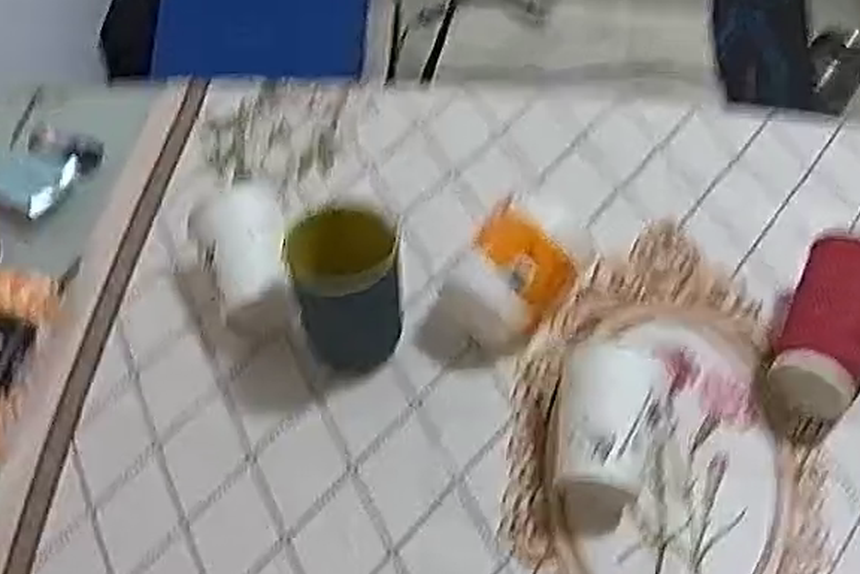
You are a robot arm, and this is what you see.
What camera-frame translation would place the small white cup located at (x=241, y=251) exactly where the dark blue cup located at (x=345, y=289) is (left/right, up/down, forward/back)?
A) right by 3.2 inches / down by 1.2 inches / back by 2.9 inches
B) right by 3.2 inches / up by 1.2 inches / back by 2.9 inches
C) left by 3.2 inches / up by 1.2 inches / back by 2.9 inches
D) left by 3.2 inches / down by 1.2 inches / back by 2.9 inches
A)
Which way sideways should the red cup located at (x=838, y=322) move so that it sits halfway across the photo horizontally?
A) left
B) right
A)
With the white flowered cup located at (x=602, y=426) as reference, pick right or left: where is the dark blue cup located at (x=345, y=289) in the image?
A) left
B) right
A)
With the gripper camera view in mind, would the dark blue cup located at (x=345, y=289) be narrower than 6 inches?
A) No
B) Yes
B)
If the robot picked up the small white cup located at (x=241, y=251), which way would it have to carry it in the image to reach the white flowered cup located at (x=602, y=426), down or up?
A) up
B) down
B)
Picture-wise, does getting the red cup located at (x=838, y=322) to the white flowered cup located at (x=602, y=426) require moving it down or up?
A) down
B) up
A)
